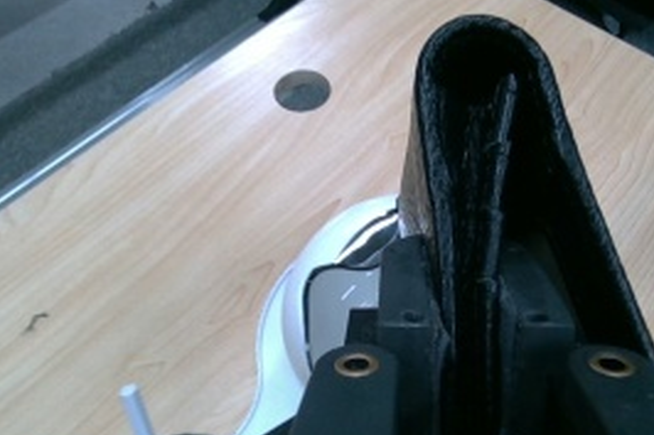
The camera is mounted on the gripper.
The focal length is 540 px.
> Between the round dark grommet at (301, 92) and the white stand at (301, 313), what's closest to the camera?
a: the white stand b: the round dark grommet
a
> In the real world, how wide is the round dark grommet at (301, 92)?
a: 4.9 cm b: 8.2 cm
a
